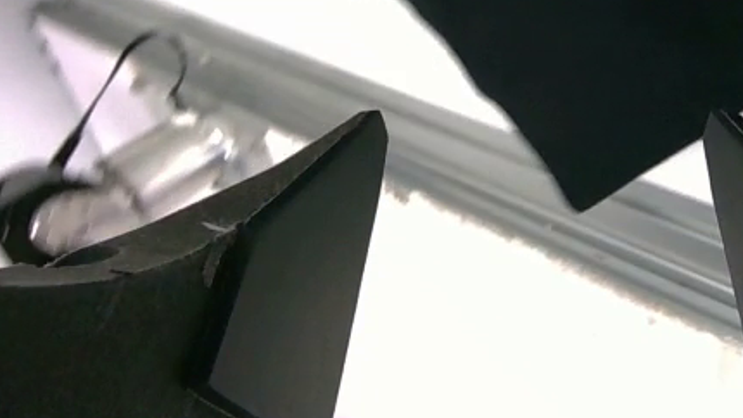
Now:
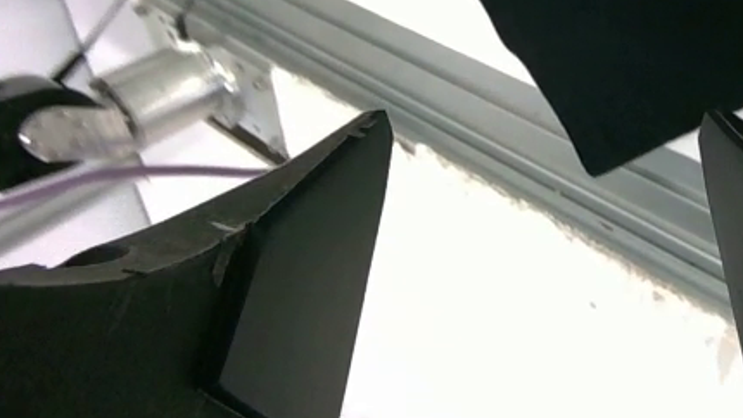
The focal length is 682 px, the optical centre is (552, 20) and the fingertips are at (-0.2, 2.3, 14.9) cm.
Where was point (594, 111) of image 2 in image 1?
[572, 147]
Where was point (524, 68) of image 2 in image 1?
[501, 114]
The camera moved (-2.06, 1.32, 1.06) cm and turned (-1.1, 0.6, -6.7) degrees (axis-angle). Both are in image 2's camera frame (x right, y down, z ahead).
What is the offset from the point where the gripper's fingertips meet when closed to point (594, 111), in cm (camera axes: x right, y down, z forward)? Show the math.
Match in image 1: (572, 147)
Lens distortion: small
Without the rotation = (572, 147) rotated by (1.1, -0.6, 6.7) degrees = (551, 135)
Disparity in x = 551 - 594 = -43 px
Pixels from centre = 551 - 552 = -1 px
Depth = (focal length · move right - pixels from centre · move ahead) / disparity = (682 · (-2.06) - (-1) · 1.06) / (-43) = (-1404.92 - (-1.06)) / (-43) = -1403.86 / (-43) = 32.6 cm
Right of the camera = (x - centre x) · depth / focal length = (594 - 552) · 32.6 / 682 = 2.0 cm
Down from the camera = (y - centre y) · depth / focal length = (111 - 20) · 32.6 / 682 = 4.3 cm
From the fingertips = (right, down, depth) - fingertips = (2.0, 4.3, 32.6) - (-0.2, 2.3, 14.9) = (2.2, 2.0, 17.7) cm
Would the fingertips close on that exact spot? no
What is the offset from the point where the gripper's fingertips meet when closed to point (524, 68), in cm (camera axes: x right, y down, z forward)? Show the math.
Match in image 1: (501, 114)
Lens distortion: small
Without the rotation = (501, 114) rotated by (1.1, -0.6, 6.7) degrees = (484, 94)
Disparity in x = 484 - 524 = -40 px
Pixels from centre = 484 - 552 = -68 px
Depth = (focal length · move right - pixels from centre · move ahead) / disparity = (682 · (-2.06) - (-68) · 1.06) / (-40) = (-1404.92 - (-72.08)) / (-40) = -1332.84 / (-40) = 33.3 cm
Right of the camera = (x - centre x) · depth / focal length = (524 - 552) · 33.3 / 682 = -1.4 cm
Down from the camera = (y - centre y) · depth / focal length = (68 - 20) · 33.3 / 682 = 2.3 cm
From the fingertips = (right, down, depth) - fingertips = (-1.4, 2.3, 33.3) - (-0.2, 2.3, 14.9) = (-1.2, 0.0, 18.4) cm
Would the fingertips close on that exact spot? no
